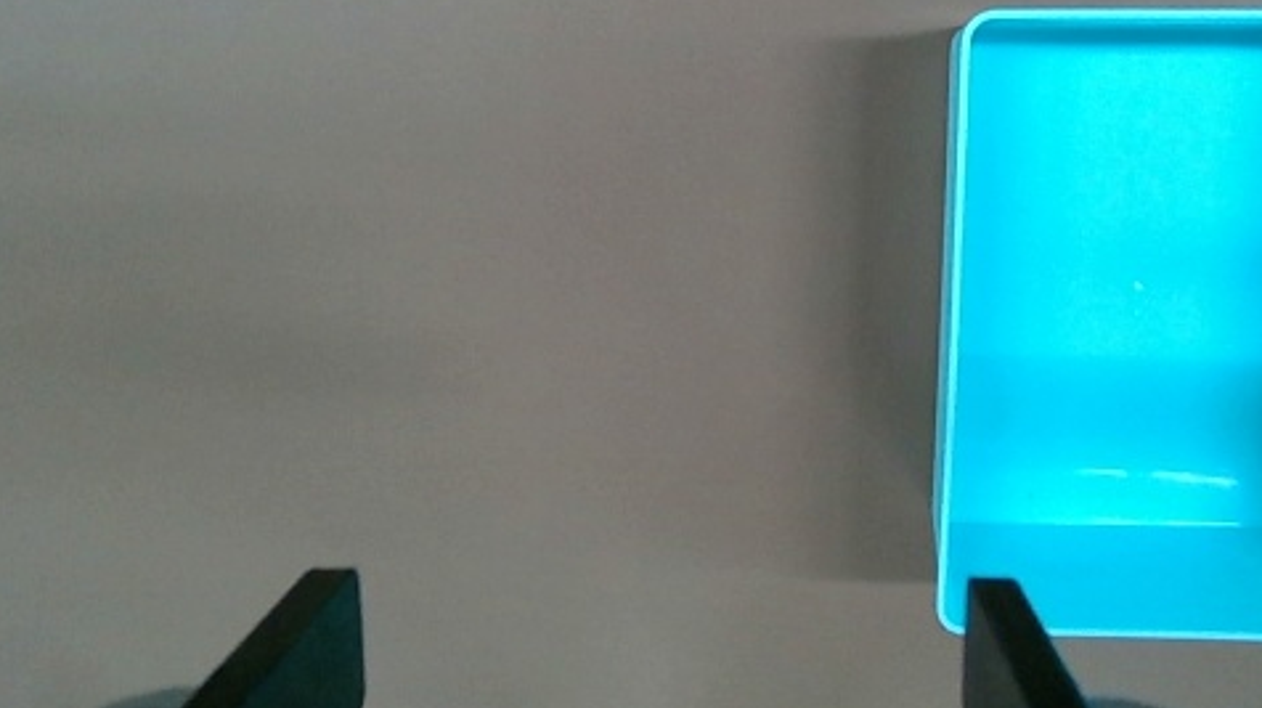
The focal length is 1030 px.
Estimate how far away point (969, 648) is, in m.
0.14
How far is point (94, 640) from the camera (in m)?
0.64
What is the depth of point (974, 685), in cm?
14.1
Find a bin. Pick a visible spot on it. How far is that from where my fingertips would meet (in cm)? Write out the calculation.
Where the fingertips would meet: pixel (673, 595), depth ≈ 16.4 cm
Bin: pixel (1212, 327), depth ≈ 55.8 cm
Ahead = object depth - fingertip depth = 55.8 - 16.4 = 39.4 cm
Right of the fingertips ≈ 26.8 cm
Down from the fingertips ≈ -0.2 cm
Total distance = √(ahead² + right² + down²) = √(39.4² + 26.8² + (-0.2)²) = 47.7 cm
